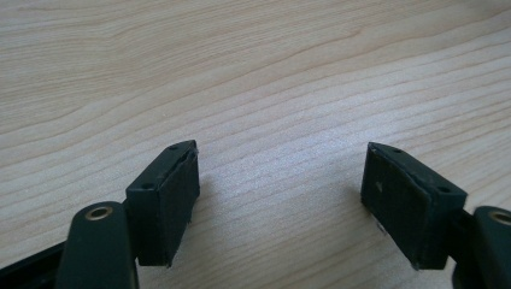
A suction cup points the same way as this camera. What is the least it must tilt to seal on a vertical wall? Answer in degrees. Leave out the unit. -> 61
